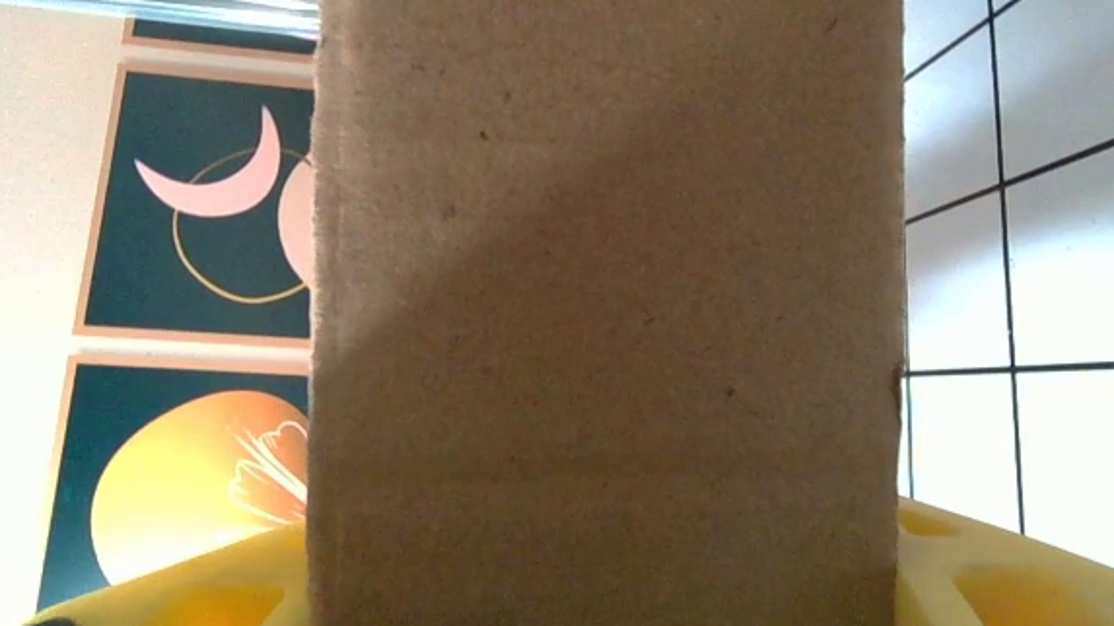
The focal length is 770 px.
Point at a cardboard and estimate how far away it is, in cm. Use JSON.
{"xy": [609, 115], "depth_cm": 6.5}
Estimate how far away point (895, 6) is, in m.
0.068
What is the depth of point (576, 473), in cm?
6.5
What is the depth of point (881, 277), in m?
0.067
